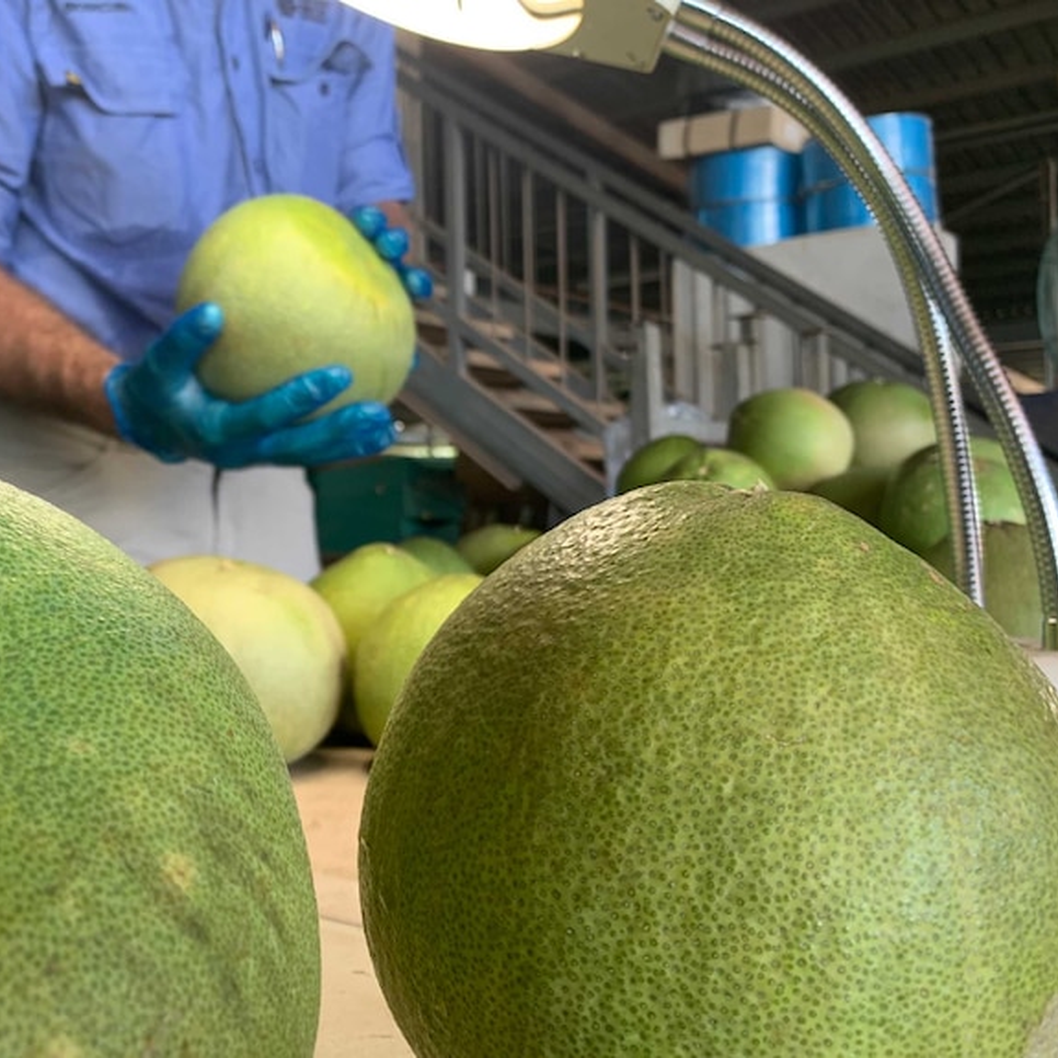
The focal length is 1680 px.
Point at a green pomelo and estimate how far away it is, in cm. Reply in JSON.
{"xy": [299, 300], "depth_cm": 105.4}
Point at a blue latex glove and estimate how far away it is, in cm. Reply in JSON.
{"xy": [241, 424], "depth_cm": 107.1}
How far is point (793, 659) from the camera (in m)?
0.56
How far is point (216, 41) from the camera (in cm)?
130.0
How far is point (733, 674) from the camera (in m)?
0.56
